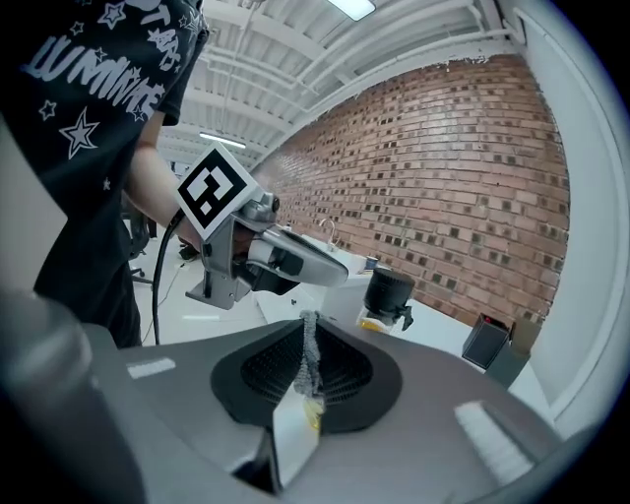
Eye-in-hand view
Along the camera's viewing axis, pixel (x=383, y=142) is 872 millimetres out.
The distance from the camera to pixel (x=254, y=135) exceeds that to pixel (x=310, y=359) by 3021 millimetres.
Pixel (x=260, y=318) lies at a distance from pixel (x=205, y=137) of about 4526 millimetres.
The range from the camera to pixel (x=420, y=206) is 688 millimetres.
